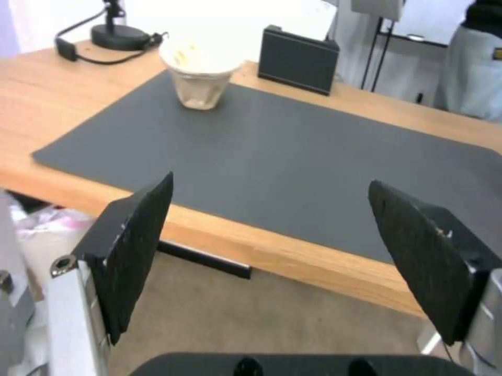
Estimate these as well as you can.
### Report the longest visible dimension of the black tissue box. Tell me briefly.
It measures roughly 190mm.

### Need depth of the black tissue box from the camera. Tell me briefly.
It's 645mm away.

